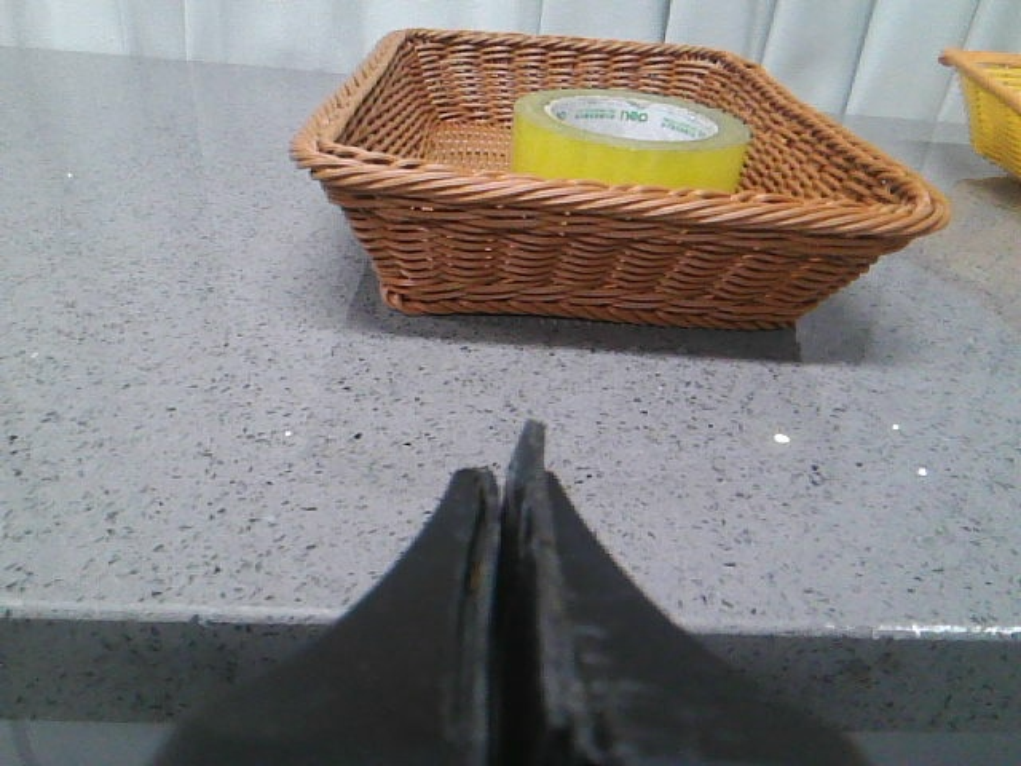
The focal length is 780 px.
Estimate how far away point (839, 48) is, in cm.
75.3
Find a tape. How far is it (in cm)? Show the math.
Location: (635, 150)
Opposite edges: (512, 128), (746, 148)
Apparent size = sqrt((746 - 512)**2 + (148 - 128)**2) = 235 px
True size ~ 10.5 cm
Distance from the camera = focal length * true size / apparent size = 780 * 10.5 / 235 = 34.9 cm
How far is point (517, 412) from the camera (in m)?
0.260
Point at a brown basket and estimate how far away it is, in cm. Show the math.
Location: (463, 235)
Opposite edges: (301, 165), (941, 197)
Apparent size = sqrt((941 - 301)**2 + (197 - 165)**2) = 641 px
True size ~ 23.0 cm
Distance from the camera = focal length * true size / apparent size = 780 * 23.0 / 641 = 28.0 cm
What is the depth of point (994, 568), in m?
0.213
